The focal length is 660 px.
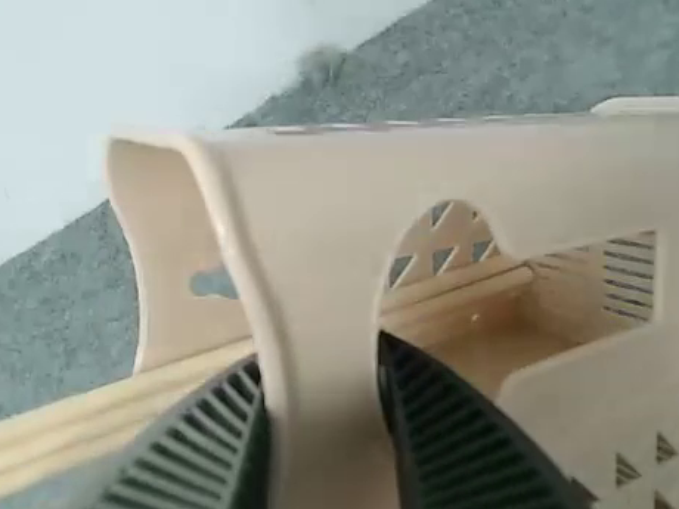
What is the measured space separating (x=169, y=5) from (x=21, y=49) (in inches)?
3.19

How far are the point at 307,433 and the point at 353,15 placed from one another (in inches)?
13.25

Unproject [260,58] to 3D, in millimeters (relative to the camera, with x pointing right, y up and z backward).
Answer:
(-48, 121, -408)

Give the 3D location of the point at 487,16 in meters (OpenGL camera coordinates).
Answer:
(0.087, 0.139, -0.383)

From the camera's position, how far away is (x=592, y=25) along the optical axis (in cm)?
35.2

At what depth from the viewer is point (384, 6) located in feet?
1.322

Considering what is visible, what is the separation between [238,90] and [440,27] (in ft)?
0.433

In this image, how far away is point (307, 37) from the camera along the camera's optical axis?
40.6cm

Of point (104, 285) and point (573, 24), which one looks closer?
point (573, 24)

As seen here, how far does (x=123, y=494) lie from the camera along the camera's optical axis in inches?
3.35

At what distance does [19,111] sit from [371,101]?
202mm

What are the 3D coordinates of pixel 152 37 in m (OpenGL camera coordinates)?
(-0.105, 0.122, -0.378)

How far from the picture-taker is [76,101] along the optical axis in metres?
0.396

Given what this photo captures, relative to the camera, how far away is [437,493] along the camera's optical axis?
0.287 feet

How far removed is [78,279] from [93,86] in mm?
122

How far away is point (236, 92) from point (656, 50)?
0.244 meters

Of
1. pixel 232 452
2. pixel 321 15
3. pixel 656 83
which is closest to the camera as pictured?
pixel 232 452

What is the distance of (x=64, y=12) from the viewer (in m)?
0.354

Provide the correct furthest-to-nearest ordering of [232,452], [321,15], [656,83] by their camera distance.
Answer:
[321,15]
[656,83]
[232,452]

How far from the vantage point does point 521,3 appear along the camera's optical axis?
1.238 ft

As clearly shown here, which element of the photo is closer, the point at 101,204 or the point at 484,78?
the point at 484,78

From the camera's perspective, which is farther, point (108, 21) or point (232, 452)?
point (108, 21)

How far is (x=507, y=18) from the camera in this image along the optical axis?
37.7 centimetres
